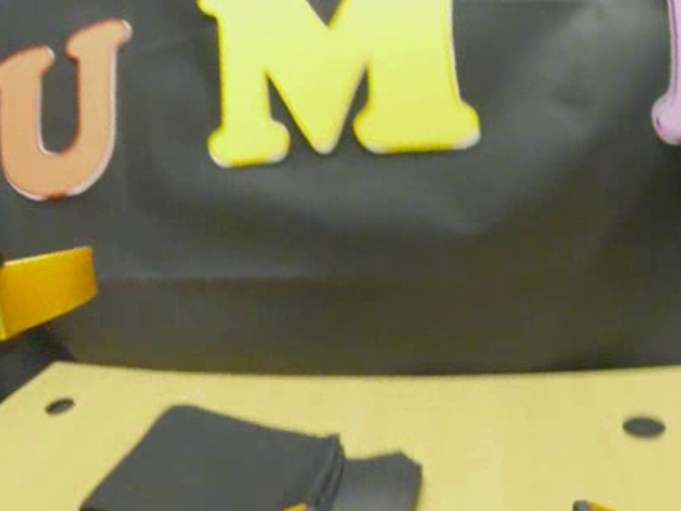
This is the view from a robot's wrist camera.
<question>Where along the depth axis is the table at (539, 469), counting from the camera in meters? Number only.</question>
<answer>0.489</answer>
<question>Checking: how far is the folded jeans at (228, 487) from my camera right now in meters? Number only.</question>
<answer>0.464</answer>
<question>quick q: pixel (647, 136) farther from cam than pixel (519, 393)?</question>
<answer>no</answer>
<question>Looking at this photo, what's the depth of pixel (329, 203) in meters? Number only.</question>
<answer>0.665</answer>
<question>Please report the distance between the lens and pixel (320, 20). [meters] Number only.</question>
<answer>0.617</answer>
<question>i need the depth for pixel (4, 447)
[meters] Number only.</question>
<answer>0.643</answer>
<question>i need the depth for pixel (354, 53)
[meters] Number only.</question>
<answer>0.612</answer>
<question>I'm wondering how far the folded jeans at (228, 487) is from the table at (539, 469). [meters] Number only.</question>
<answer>0.321</answer>
